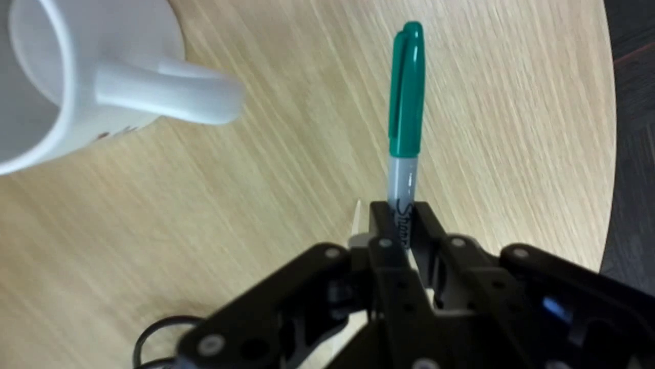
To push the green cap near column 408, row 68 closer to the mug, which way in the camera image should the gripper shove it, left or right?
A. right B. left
B
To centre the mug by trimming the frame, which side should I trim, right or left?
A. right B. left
A
